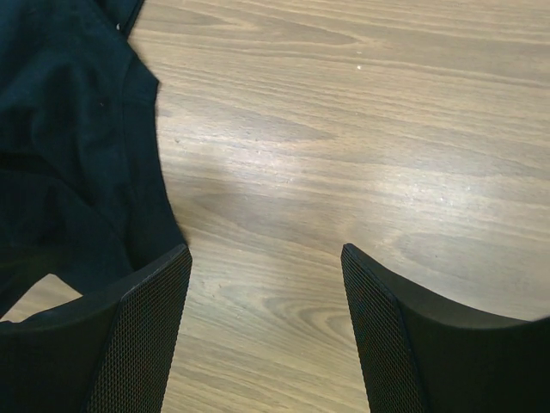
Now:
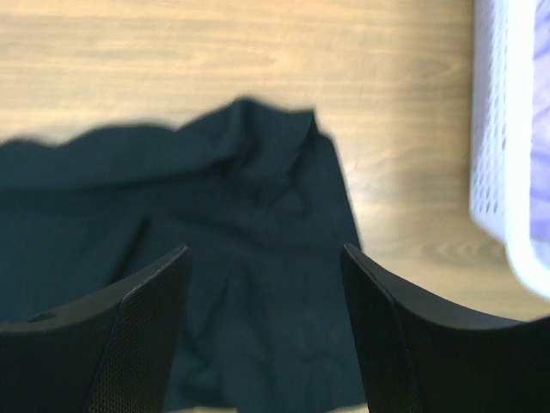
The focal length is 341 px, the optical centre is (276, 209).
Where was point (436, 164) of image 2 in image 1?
out of view
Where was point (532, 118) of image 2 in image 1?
out of view
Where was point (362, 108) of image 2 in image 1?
out of view
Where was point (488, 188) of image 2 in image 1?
out of view
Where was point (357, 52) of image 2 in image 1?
out of view
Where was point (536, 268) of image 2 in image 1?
out of view
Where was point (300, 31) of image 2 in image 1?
out of view
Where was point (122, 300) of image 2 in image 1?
on the gripper
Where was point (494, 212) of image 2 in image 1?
out of view
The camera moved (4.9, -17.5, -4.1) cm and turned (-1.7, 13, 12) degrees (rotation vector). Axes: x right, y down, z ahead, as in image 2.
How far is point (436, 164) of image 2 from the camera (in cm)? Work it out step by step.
In image 1: out of view, so can't triangulate
Depth by eye ~ 29.6 cm
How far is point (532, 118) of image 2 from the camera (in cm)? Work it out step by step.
In image 1: out of view, so can't triangulate
Depth by eye ~ 25.2 cm
